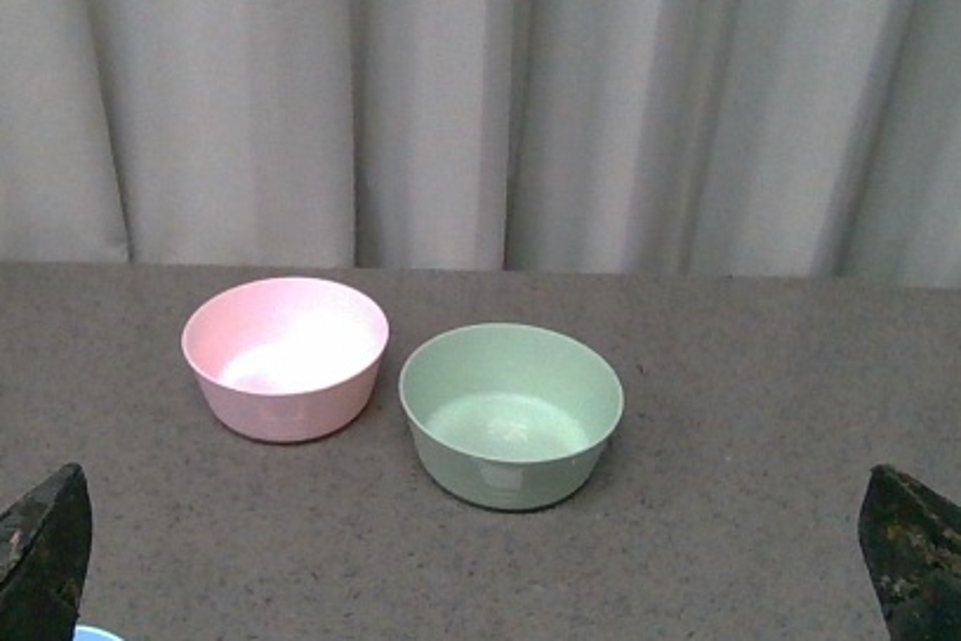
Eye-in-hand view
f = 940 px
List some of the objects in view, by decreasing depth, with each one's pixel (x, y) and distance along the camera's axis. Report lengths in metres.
1. pink bowl: [274, 359]; 0.599 m
2. green bowl: [502, 415]; 0.549 m

